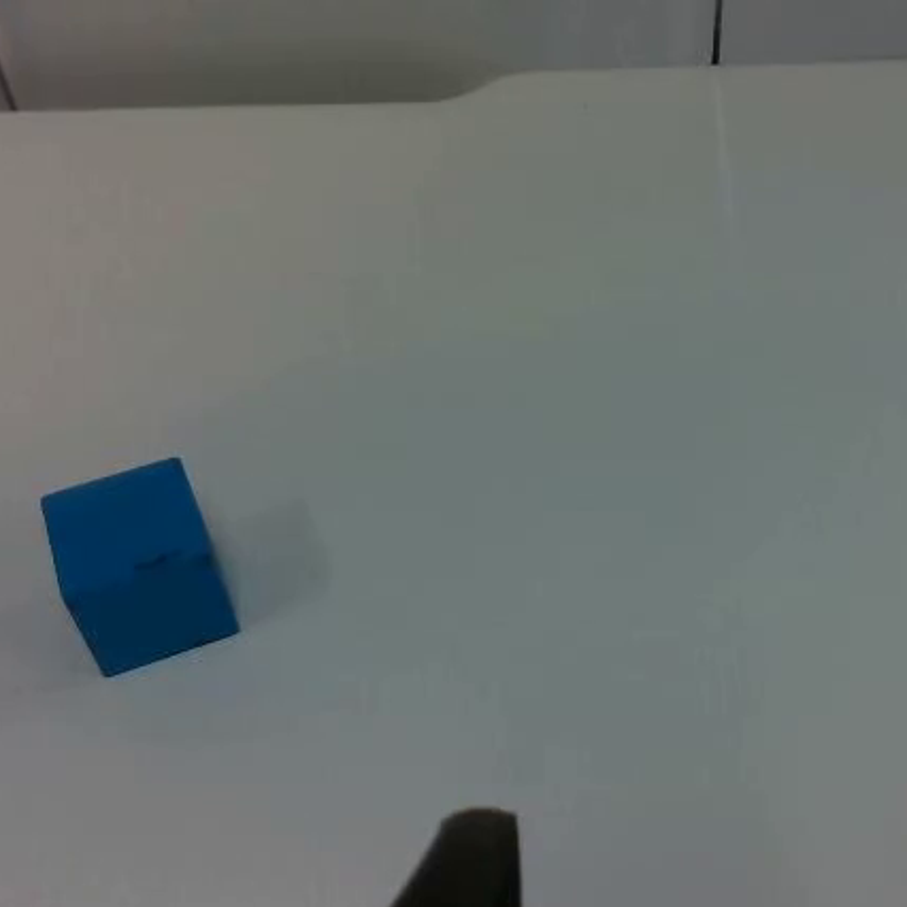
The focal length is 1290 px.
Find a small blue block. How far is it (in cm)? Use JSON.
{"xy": [139, 575], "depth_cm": 43.5}
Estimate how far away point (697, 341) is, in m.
0.581
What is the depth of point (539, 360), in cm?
57.4
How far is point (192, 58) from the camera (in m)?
0.725
